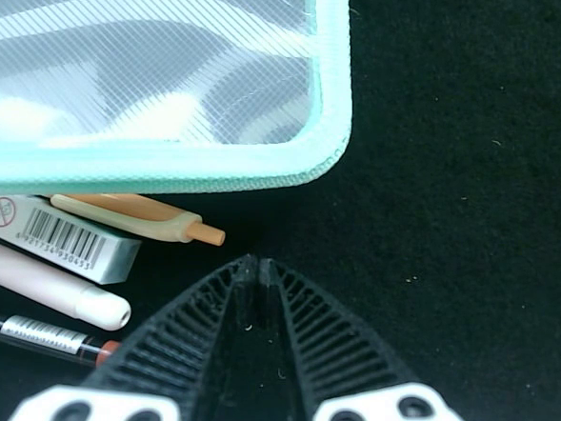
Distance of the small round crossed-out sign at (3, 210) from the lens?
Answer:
7.3 in
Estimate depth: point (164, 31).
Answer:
6.8 in
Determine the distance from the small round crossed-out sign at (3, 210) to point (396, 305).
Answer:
6.9 in
